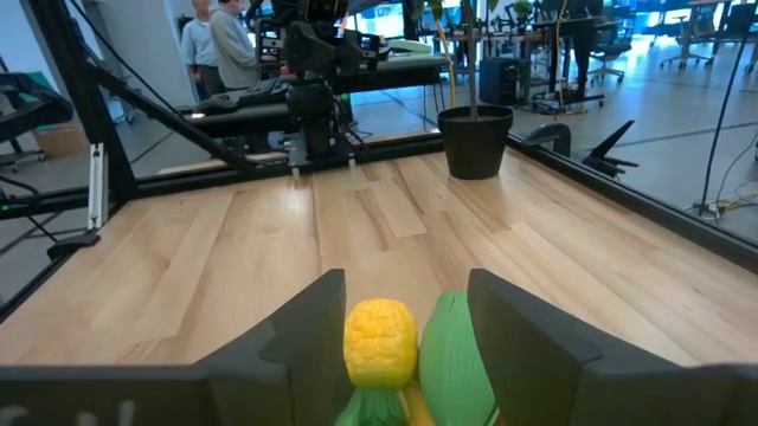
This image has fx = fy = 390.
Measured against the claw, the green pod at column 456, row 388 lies right.
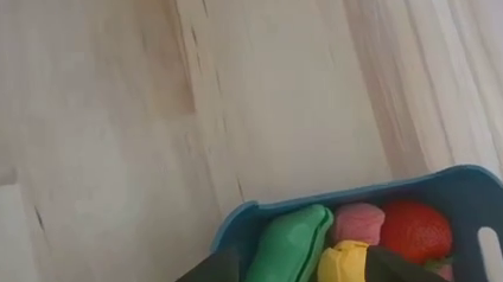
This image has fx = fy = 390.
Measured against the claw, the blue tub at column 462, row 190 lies right.
